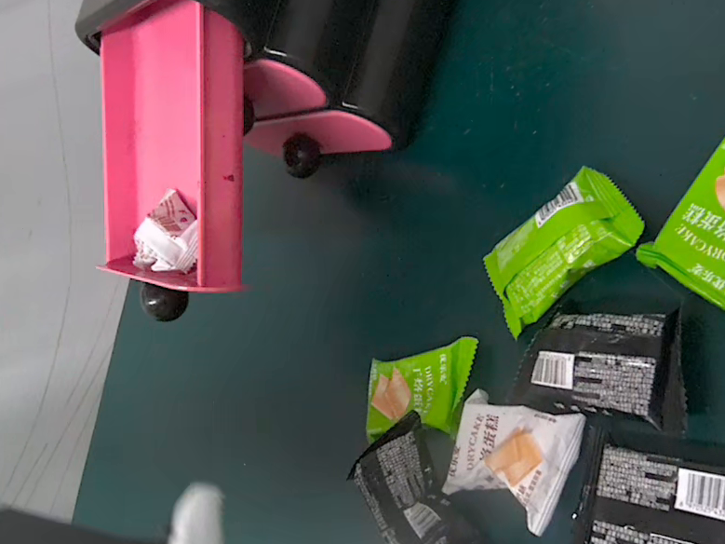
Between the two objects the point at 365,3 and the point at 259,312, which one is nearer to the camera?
the point at 365,3

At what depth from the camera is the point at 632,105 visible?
1.107 feet

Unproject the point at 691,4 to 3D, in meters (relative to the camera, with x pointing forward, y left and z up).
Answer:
(0.333, -0.168, 0.125)

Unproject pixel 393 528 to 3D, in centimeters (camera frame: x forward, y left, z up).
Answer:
(31.7, -1.7, -12.6)

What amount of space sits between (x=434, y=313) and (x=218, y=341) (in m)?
0.260

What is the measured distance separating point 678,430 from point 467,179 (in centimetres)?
20.3

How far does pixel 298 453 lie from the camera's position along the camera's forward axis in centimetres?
44.2

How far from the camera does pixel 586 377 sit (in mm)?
281

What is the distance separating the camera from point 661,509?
0.244 m

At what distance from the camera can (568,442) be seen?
28.8 centimetres

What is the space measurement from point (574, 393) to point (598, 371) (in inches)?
0.60

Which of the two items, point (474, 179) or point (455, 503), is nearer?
point (455, 503)

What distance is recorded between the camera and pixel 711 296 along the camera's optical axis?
0.868ft

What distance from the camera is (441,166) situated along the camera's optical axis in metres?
0.429

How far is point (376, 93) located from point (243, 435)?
0.265 meters

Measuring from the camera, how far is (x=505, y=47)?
0.425 meters

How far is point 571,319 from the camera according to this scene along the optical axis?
29.6cm

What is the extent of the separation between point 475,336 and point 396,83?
6.72 inches

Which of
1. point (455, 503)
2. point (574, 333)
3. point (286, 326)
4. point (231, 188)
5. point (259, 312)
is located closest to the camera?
point (574, 333)

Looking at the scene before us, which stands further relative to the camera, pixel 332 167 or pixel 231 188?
pixel 332 167

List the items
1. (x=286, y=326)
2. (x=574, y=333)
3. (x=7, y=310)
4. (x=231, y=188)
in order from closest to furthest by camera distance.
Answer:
(x=574, y=333)
(x=231, y=188)
(x=286, y=326)
(x=7, y=310)

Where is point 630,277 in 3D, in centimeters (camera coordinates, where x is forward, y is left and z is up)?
(30.4, -13.1, -0.3)

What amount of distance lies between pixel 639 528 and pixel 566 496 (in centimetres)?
4.2
